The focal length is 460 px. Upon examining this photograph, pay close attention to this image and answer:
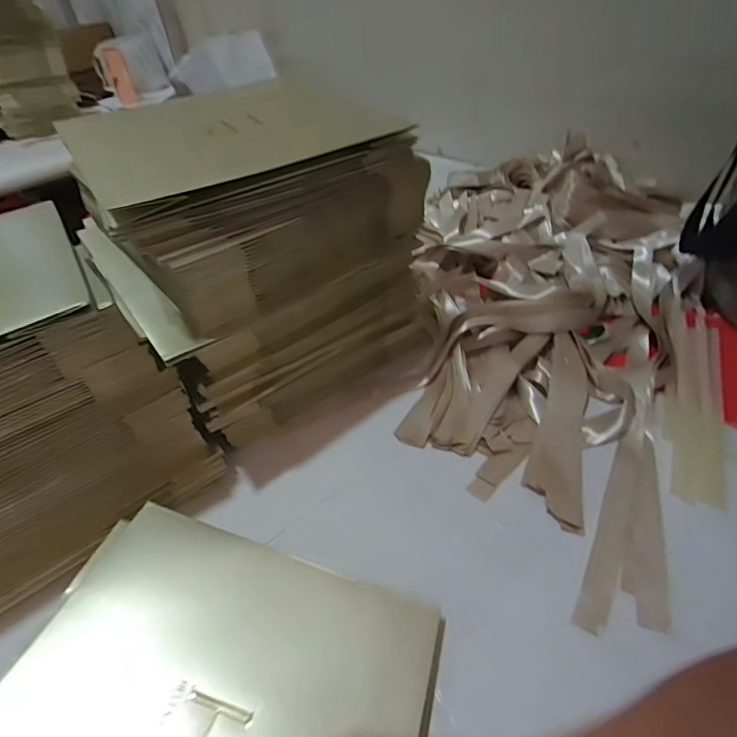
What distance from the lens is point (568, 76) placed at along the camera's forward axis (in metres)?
1.019

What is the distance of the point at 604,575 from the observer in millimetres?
411

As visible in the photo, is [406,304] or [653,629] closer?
[653,629]

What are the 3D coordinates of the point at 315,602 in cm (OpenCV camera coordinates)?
(-4.4, 19.5, 38.5)

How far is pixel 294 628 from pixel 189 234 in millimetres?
342

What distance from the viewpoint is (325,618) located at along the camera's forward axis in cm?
37.8

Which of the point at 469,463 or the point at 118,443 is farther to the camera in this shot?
the point at 469,463

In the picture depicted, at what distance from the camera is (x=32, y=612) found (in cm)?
43.6

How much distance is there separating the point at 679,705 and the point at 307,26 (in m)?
1.932

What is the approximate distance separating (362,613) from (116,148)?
0.537m

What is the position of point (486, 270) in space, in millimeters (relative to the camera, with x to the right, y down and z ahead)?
(203, -169, 792)

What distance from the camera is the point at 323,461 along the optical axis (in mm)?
553

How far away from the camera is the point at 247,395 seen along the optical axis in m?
0.524

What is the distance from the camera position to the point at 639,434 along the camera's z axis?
50.7cm

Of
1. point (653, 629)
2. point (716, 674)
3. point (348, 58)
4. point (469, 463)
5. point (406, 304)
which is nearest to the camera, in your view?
point (716, 674)

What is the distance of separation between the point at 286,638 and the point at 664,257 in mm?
717

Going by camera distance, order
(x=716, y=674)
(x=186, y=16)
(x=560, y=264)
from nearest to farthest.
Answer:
(x=716, y=674), (x=560, y=264), (x=186, y=16)

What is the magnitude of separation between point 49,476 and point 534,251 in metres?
0.710

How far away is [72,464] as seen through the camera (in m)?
0.442

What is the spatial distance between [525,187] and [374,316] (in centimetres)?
49.0

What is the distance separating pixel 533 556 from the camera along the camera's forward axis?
43.4cm

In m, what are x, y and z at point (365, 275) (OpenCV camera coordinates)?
(-0.004, -0.107, 0.532)

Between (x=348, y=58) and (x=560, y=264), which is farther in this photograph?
(x=348, y=58)
